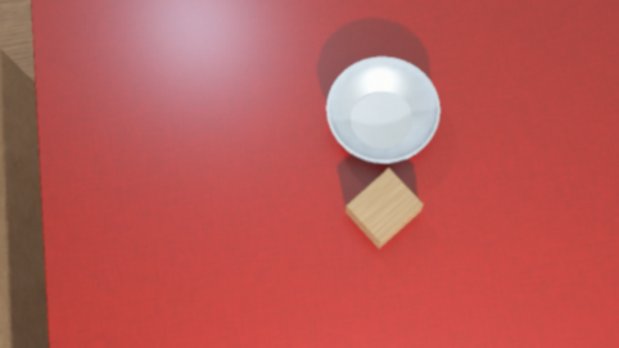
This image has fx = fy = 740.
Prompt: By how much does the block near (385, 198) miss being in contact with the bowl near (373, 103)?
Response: 0.006 m

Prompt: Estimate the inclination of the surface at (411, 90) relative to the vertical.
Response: 47 deg

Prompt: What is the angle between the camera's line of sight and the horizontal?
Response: 74 deg

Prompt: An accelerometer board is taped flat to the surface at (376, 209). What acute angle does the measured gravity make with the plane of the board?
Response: 90 deg

